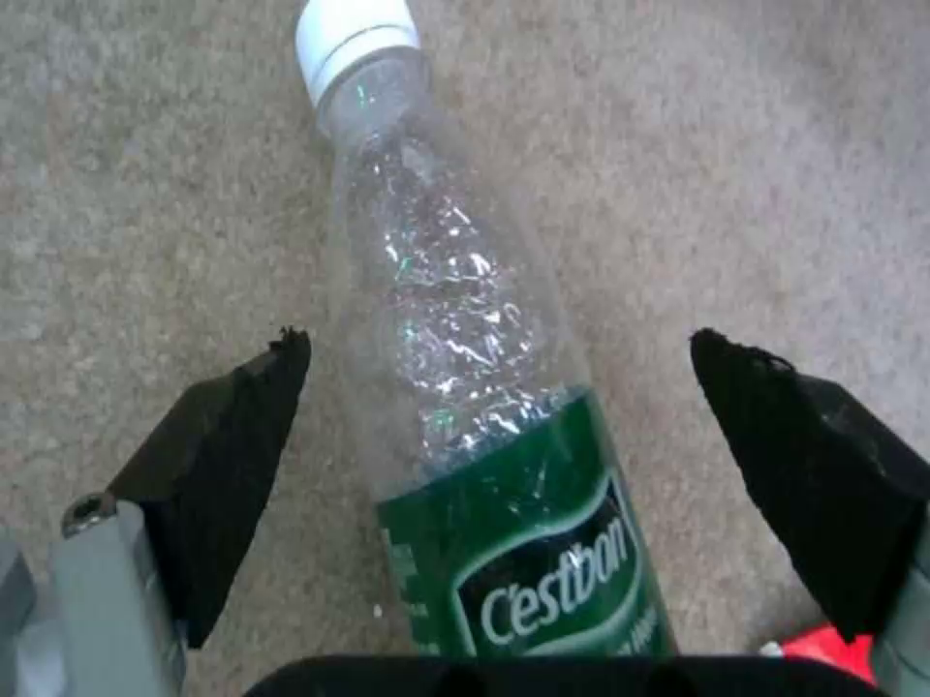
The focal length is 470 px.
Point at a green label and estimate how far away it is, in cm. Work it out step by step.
Pixel: (518, 553)
Endpoints: (402, 595), (634, 522)
Size in the image = sqrt((634 - 402)**2 + (595 - 522)**2) = 243 px
Physical size ~ 5.1 cm
Depth = focal length * physical size / size in the image = 470 * 5.1 / 243 = 9.9 cm
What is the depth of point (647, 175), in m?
0.190
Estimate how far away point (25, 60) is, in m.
0.122
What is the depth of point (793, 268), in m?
0.214
